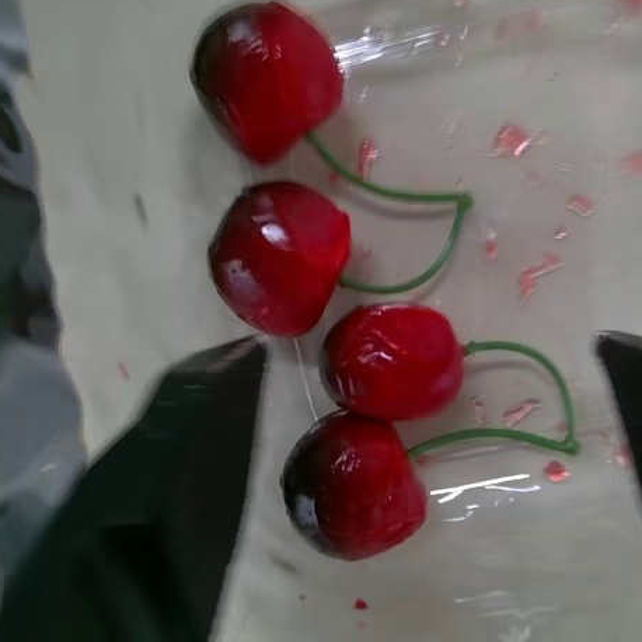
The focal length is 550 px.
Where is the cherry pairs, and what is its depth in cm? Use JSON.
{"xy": [394, 362], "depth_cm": 11.3}
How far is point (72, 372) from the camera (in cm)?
14.2
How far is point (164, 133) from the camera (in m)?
0.136
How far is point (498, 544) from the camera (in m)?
0.133
